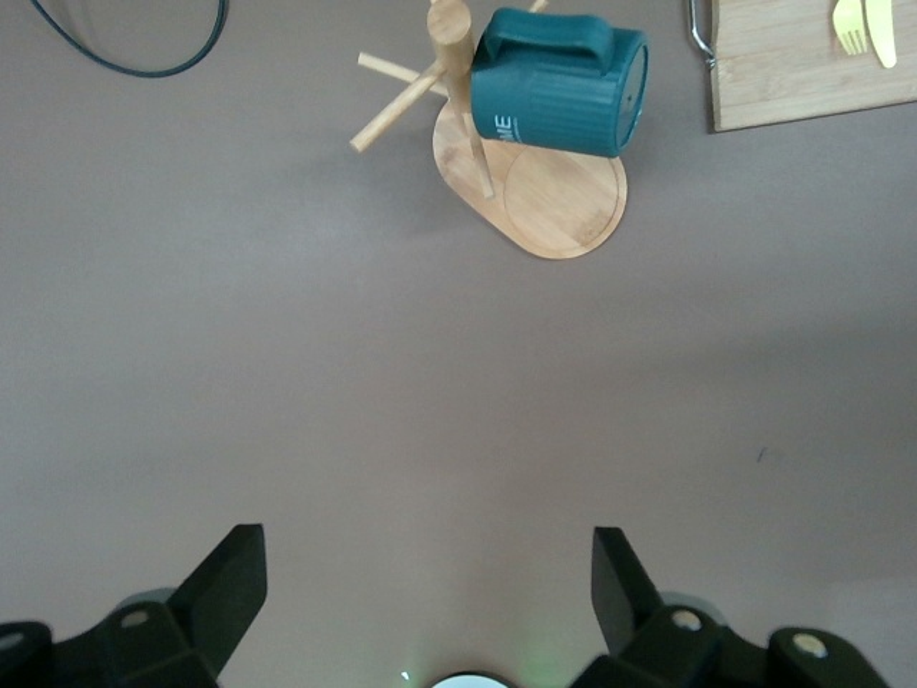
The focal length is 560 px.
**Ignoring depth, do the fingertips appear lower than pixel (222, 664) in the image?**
no

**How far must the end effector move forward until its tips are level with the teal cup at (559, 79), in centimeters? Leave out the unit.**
18.6

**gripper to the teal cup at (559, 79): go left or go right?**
right

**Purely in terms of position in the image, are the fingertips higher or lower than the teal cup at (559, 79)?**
lower

